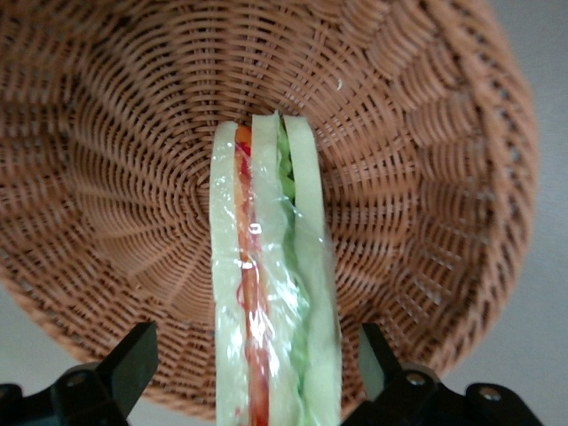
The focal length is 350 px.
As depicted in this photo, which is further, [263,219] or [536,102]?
[536,102]

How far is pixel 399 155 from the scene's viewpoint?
181 mm

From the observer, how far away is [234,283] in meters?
0.138

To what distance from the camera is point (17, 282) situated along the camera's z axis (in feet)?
0.695

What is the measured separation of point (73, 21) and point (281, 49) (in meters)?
0.103

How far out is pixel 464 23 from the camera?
119mm

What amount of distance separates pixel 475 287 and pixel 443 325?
28mm

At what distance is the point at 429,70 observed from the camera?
0.139 metres

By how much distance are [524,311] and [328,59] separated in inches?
7.84

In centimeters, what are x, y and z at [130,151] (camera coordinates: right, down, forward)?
(-9.1, -3.9, 20.1)

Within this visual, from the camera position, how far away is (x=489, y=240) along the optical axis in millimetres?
147

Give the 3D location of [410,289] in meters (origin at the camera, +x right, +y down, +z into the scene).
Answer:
(0.071, 0.041, 0.198)

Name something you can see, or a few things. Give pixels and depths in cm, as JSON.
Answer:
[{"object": "sandwich", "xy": [267, 265], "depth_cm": 13.8}, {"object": "reddish-brown wicker basket", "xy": [134, 134], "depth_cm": 19.8}]

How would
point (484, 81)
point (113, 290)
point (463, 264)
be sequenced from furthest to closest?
point (113, 290) → point (463, 264) → point (484, 81)

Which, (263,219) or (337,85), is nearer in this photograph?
(263,219)

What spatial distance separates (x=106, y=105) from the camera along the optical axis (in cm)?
19.4

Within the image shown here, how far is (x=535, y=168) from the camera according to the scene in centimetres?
13.2

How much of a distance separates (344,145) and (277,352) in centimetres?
10.7
